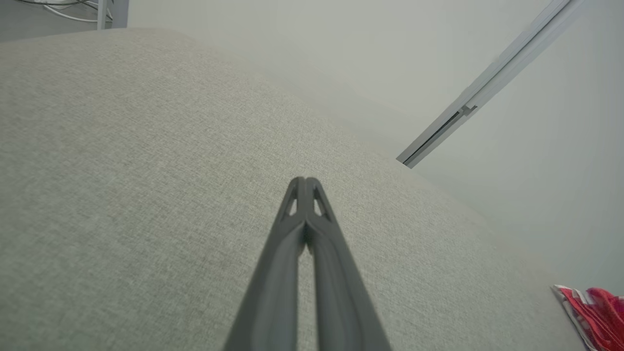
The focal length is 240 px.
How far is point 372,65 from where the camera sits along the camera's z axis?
638 millimetres

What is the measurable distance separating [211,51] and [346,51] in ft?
1.238

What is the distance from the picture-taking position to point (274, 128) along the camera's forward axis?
0.952 feet

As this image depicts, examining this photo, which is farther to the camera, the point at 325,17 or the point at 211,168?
the point at 325,17

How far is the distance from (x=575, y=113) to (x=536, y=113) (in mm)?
97

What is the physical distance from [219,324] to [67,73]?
0.807 feet

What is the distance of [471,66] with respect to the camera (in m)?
0.593

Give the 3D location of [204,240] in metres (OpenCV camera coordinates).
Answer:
(-0.071, 0.048, 0.159)

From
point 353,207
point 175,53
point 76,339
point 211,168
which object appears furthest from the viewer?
point 175,53

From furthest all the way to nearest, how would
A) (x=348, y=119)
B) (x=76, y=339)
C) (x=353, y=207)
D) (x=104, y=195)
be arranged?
(x=348, y=119) → (x=353, y=207) → (x=104, y=195) → (x=76, y=339)

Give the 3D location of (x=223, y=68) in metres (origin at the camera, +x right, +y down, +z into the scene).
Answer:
(-0.128, -0.148, 0.348)

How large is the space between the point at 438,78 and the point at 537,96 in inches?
10.02

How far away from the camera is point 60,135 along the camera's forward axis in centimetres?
15.8

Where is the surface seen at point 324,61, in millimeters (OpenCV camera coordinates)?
(39, -298, 657)

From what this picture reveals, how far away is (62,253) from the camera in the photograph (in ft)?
0.391

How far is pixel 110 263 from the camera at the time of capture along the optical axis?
127 millimetres

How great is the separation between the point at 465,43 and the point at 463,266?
55.0 cm

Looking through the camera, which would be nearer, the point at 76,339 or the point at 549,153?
the point at 76,339

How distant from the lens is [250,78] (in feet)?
1.208

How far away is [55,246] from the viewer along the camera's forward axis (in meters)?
0.119

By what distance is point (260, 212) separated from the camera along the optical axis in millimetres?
195

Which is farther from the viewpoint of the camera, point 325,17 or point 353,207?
point 325,17

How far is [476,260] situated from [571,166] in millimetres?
643
